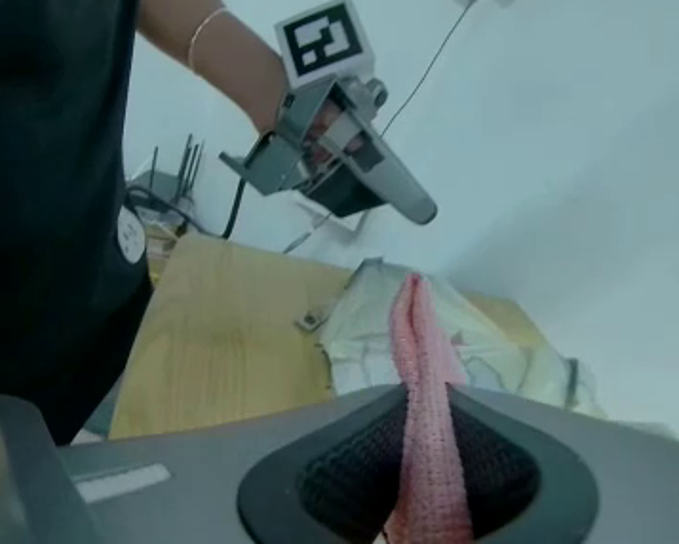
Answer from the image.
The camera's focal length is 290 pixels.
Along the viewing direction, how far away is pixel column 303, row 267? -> 0.387 m
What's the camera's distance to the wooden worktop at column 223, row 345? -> 0.258 m
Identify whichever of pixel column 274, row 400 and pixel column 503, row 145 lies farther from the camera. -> Pixel column 503, row 145
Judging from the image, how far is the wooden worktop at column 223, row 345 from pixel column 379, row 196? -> 0.189 m
